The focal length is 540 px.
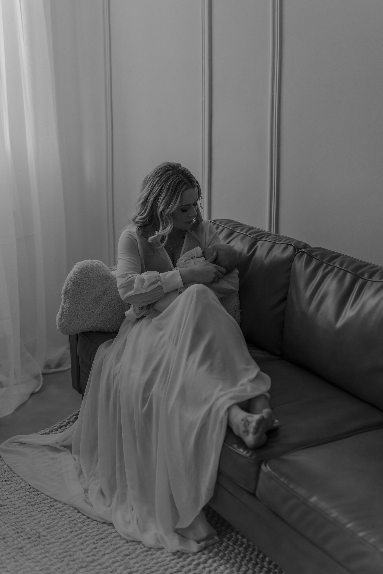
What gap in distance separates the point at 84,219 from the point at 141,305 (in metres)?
1.50

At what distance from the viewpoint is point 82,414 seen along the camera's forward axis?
209cm

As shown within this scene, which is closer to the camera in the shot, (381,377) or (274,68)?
(381,377)

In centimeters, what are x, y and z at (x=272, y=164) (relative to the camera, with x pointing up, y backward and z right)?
(55, -241, 36)

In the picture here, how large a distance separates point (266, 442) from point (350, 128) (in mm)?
1263

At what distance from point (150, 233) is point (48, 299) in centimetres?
116

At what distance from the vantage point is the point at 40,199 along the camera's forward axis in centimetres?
299

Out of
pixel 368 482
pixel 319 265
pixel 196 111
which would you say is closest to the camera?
pixel 368 482

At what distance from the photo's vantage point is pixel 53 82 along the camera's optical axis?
3.04 m

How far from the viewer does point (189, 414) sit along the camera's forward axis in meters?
1.61

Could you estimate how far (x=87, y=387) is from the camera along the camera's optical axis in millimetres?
2086

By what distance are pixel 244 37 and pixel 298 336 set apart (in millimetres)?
1415

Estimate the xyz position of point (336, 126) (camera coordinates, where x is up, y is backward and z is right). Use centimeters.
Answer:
(63, -212, 57)

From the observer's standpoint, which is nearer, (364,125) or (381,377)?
(381,377)

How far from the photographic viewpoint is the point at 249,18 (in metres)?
2.41

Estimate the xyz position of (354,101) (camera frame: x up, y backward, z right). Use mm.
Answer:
(702, -2041, 616)

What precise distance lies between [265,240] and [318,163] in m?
0.39

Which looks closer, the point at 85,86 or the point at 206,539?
the point at 206,539

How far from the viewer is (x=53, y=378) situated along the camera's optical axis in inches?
117

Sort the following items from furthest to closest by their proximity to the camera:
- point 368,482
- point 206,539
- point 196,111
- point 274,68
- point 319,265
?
point 196,111 → point 274,68 → point 319,265 → point 206,539 → point 368,482

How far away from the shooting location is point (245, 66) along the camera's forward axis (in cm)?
247

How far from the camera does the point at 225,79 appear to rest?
2598mm

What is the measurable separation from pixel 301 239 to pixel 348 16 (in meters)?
0.88
